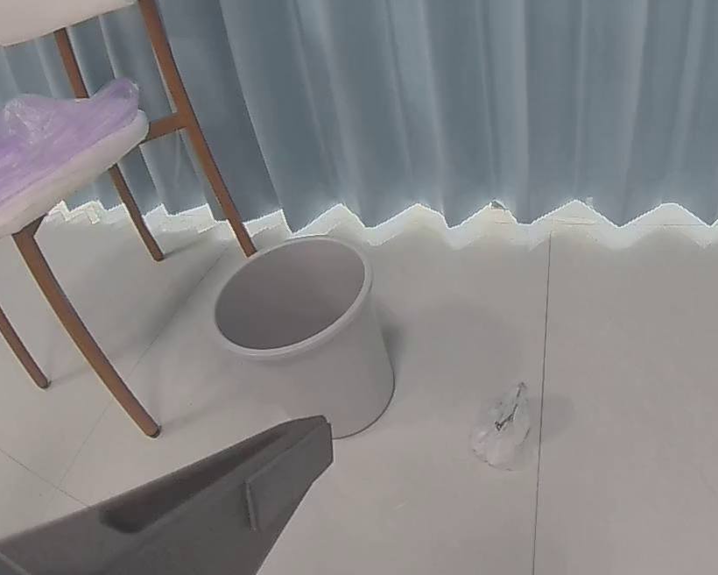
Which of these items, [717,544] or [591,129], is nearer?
[717,544]

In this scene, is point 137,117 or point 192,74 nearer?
point 137,117

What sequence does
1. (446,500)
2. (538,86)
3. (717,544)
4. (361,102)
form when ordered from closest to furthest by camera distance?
(717,544) → (446,500) → (538,86) → (361,102)

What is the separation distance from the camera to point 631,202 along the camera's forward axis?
783 mm

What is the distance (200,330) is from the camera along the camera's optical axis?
3.272 feet

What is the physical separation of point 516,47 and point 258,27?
53.0 cm

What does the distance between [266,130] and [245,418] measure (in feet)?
1.886

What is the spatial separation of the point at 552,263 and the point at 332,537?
618mm

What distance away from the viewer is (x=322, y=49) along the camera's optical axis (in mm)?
818

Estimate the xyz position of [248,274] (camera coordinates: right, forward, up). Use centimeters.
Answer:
(-16.6, 71.5, 1.6)

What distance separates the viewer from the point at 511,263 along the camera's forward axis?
88.4cm

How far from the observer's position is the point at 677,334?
2.078 ft

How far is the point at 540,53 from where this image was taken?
0.689 metres

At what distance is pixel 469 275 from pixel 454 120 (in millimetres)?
310

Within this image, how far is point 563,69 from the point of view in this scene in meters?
0.718

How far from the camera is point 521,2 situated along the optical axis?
609mm

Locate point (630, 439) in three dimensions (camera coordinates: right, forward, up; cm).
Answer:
(35.9, 55.4, -23.1)

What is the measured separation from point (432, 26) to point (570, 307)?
0.562 m

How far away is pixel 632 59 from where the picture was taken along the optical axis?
59.7 centimetres

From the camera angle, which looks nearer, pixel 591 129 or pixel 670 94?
pixel 670 94

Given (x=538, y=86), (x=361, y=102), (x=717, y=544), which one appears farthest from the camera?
(x=361, y=102)

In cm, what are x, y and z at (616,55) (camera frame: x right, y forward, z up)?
(42.3, 62.4, 39.8)

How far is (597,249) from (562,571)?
0.611 metres
